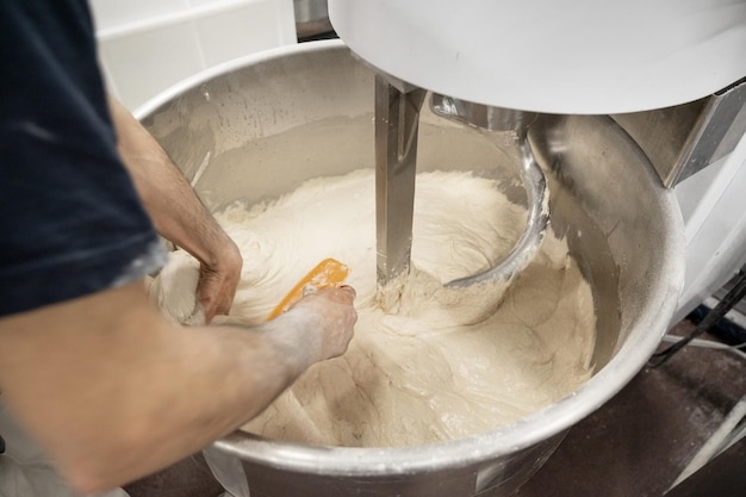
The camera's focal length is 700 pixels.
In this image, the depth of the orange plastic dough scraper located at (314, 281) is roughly 36 inches.
